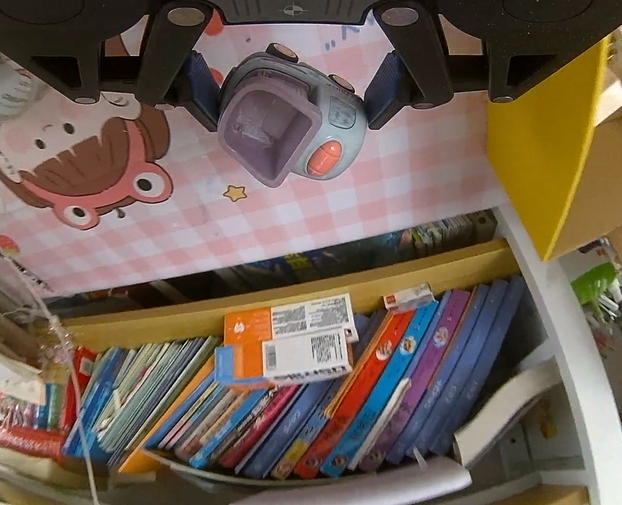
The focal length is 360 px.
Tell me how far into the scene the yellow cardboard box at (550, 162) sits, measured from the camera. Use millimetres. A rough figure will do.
185
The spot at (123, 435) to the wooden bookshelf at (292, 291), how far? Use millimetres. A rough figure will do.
316
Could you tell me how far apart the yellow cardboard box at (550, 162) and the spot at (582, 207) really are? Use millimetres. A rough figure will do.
96
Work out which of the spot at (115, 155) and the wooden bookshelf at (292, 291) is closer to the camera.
spot at (115, 155)
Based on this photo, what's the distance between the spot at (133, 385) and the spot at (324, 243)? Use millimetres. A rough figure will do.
336
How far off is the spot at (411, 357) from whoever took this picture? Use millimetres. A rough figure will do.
396
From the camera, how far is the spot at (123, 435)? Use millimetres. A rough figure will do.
408
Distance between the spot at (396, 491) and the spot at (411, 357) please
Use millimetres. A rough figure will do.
175
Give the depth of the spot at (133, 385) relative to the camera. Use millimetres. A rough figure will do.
447
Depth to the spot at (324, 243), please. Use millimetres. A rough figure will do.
386
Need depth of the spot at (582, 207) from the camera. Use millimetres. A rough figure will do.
239
